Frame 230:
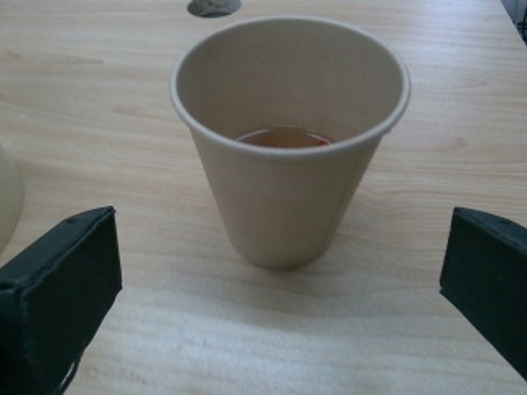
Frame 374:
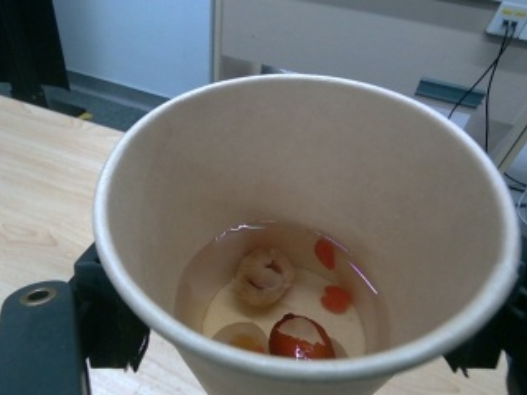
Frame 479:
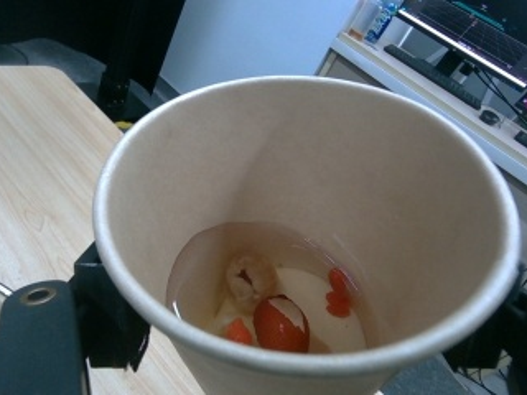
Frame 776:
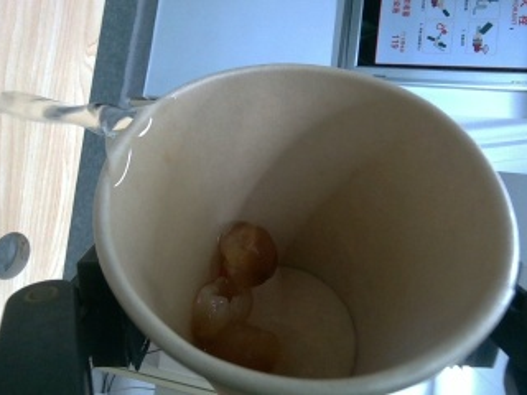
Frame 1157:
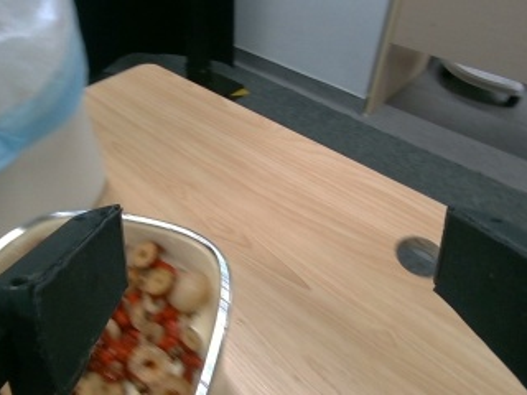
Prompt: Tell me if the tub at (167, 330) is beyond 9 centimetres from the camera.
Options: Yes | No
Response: Yes

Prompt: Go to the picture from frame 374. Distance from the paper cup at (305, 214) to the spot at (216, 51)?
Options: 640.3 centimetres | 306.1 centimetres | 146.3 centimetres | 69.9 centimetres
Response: 146.3 centimetres

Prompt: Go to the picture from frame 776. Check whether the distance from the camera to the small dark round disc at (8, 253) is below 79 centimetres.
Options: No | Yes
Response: Yes

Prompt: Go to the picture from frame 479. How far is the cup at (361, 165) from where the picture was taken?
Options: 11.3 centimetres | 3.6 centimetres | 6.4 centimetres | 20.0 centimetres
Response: 11.3 centimetres

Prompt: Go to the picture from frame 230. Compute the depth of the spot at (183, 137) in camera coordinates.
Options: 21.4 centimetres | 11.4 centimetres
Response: 21.4 centimetres

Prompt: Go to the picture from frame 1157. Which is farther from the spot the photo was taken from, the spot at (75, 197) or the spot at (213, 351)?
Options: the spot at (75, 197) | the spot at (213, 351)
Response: the spot at (75, 197)

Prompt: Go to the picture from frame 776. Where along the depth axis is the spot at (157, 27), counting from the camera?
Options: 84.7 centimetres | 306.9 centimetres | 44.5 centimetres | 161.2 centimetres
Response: 161.2 centimetres

